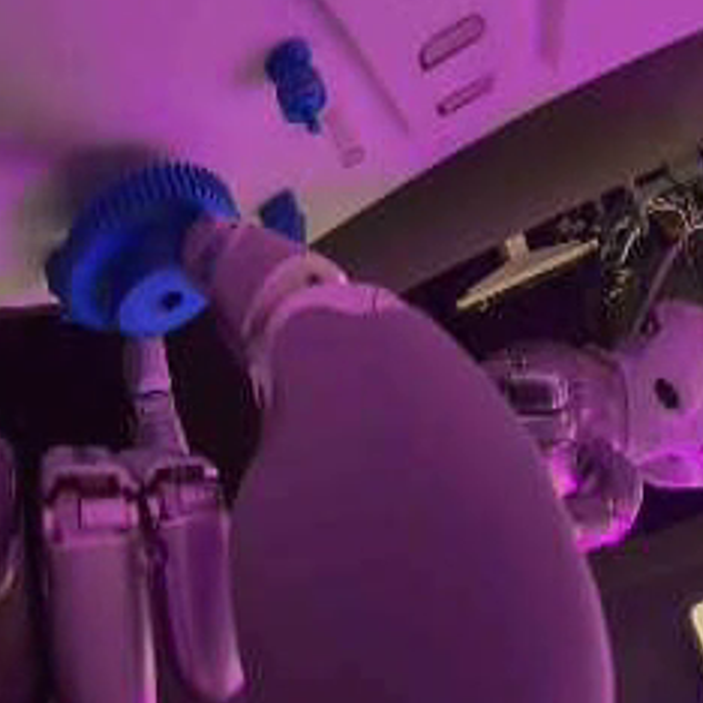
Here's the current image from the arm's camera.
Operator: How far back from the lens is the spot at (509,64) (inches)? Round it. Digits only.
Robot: 6
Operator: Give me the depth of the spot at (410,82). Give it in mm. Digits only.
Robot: 133
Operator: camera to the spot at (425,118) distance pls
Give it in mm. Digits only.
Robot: 161
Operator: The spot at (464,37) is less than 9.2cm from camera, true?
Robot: No.
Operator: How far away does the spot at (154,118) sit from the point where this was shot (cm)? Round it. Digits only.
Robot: 10
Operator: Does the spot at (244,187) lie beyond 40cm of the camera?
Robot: No.
